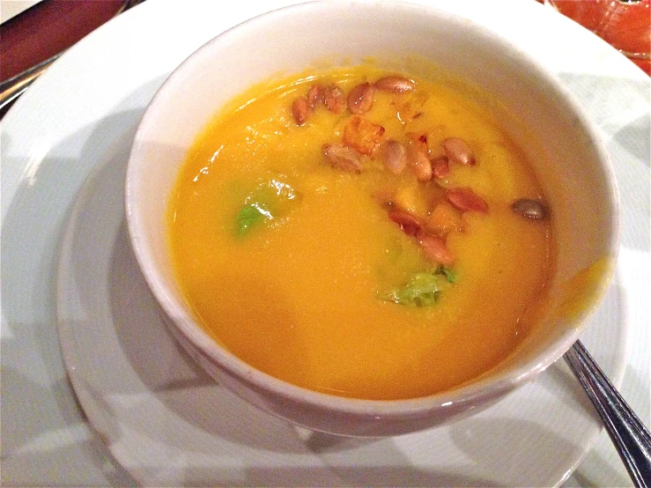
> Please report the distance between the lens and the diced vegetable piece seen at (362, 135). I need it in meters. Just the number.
0.250
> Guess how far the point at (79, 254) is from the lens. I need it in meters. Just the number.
0.224
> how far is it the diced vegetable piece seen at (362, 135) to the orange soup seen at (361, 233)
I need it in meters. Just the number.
0.035
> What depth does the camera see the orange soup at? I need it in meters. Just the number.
0.231
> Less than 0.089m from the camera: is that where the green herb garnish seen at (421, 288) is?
no
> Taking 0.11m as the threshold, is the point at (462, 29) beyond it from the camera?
yes
